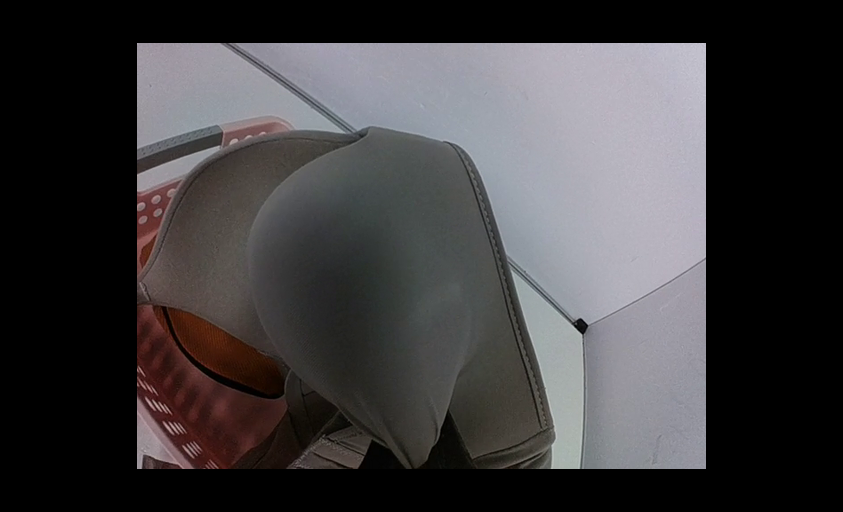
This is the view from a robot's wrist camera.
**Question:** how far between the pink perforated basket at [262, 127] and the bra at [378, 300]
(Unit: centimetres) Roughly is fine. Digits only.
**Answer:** 22

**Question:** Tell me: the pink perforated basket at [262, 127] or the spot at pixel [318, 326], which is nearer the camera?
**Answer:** spot at pixel [318, 326]

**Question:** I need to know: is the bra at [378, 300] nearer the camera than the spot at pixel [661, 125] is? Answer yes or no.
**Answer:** yes

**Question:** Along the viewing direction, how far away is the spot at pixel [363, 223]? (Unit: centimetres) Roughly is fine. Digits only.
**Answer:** 10

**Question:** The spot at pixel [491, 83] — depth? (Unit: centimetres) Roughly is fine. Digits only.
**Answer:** 38

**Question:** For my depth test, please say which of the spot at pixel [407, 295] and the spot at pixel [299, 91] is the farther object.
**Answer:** spot at pixel [299, 91]

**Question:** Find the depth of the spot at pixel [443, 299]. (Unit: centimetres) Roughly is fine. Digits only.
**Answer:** 10

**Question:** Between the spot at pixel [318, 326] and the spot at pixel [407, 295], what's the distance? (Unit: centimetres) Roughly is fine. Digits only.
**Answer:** 3

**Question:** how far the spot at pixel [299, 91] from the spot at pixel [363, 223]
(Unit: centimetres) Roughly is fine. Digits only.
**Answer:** 49

